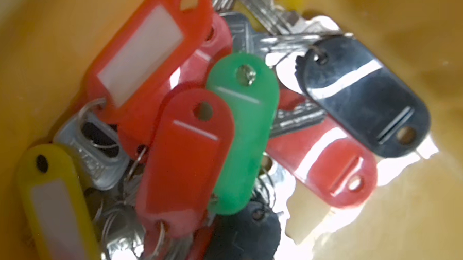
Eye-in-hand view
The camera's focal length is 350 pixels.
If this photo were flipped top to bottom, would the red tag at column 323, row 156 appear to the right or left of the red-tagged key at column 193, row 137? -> Right
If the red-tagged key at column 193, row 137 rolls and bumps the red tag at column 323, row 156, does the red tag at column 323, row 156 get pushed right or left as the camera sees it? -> Right
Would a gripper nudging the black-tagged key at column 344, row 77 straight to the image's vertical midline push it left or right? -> Left
